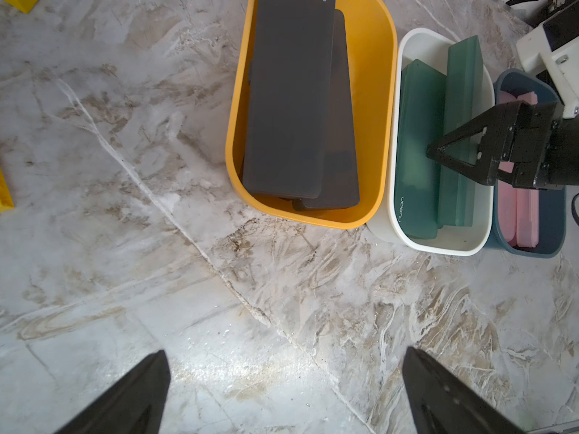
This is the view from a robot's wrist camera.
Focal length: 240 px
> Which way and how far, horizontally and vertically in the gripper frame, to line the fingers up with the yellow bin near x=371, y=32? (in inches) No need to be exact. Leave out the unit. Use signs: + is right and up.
(+4, +6)
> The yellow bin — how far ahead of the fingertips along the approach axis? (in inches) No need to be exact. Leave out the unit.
11
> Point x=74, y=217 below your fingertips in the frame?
no
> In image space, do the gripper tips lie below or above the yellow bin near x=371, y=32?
below
